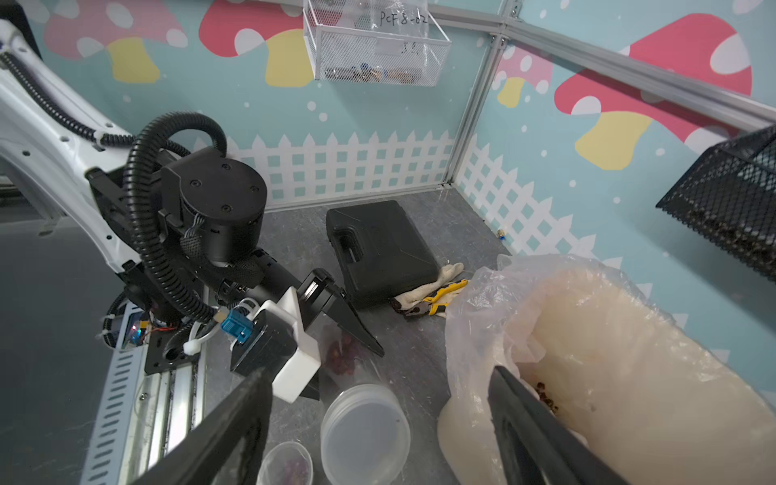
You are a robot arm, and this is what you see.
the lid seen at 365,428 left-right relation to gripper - Left
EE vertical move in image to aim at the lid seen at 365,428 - Down
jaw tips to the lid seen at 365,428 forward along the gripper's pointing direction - 3.6 centimetres
